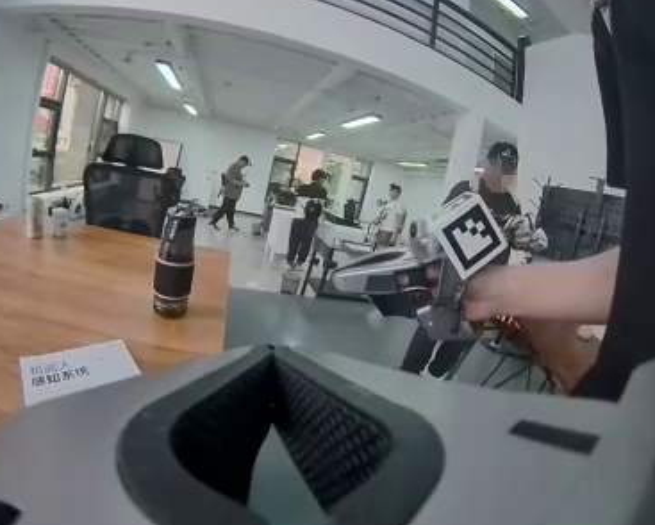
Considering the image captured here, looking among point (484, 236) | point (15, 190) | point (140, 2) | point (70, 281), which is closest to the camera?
point (484, 236)

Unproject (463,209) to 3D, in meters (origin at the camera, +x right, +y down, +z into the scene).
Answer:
(0.143, -0.051, 0.275)

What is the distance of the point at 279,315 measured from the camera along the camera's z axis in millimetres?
2423

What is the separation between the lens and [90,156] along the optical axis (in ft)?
13.027

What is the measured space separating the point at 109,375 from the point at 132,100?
6079 millimetres

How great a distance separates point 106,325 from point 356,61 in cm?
271.4

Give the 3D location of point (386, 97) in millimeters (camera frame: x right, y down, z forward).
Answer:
(926, -2282, 3418)

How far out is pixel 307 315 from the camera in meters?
2.569

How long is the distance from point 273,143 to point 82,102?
396.6cm

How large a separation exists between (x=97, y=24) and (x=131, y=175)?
291.6cm

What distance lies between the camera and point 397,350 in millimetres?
2370

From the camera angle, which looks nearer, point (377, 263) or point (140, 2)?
point (377, 263)

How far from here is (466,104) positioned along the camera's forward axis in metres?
2.651

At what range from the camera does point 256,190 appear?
520.1 cm

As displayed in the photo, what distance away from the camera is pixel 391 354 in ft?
7.492

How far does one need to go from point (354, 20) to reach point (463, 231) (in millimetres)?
2735

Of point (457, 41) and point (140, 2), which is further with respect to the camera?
point (457, 41)

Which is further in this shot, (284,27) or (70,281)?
(284,27)

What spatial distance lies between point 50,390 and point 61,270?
1.545ft

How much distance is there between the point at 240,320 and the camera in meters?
2.127

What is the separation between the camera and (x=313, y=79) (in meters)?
3.209

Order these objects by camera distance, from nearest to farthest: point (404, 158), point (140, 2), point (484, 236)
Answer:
point (484, 236) < point (140, 2) < point (404, 158)

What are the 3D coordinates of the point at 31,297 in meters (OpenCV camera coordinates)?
(-0.660, 0.118, 0.397)
